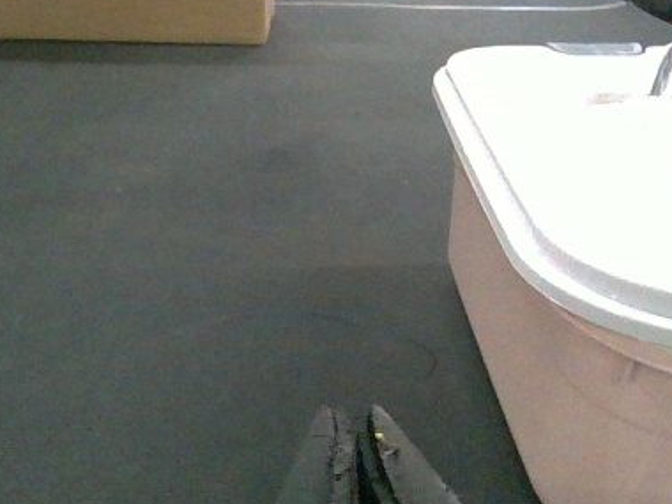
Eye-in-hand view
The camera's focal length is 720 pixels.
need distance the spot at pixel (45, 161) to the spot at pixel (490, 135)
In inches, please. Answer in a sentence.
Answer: The spot at pixel (490, 135) lies at a distance from the spot at pixel (45, 161) of about 20.6in.
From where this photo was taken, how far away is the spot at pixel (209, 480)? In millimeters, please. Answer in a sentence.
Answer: Measured from the camera, the spot at pixel (209, 480) is 362mm away.
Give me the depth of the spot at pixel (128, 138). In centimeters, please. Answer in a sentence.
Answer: From where the picture was taken, the spot at pixel (128, 138) is about 78.6cm away.
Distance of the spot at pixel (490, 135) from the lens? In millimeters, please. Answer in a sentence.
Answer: The spot at pixel (490, 135) has a depth from the camera of 362mm.
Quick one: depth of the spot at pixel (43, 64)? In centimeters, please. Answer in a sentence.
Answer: Measured from the camera, the spot at pixel (43, 64) is 103.5cm away.
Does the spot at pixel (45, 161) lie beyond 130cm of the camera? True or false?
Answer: false
